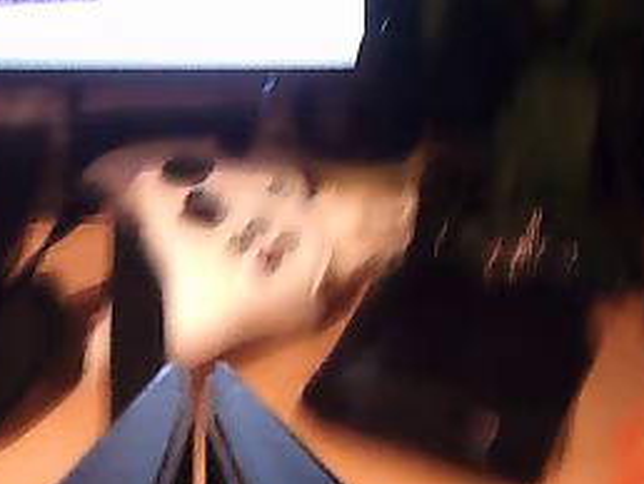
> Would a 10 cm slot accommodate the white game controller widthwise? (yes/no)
Yes
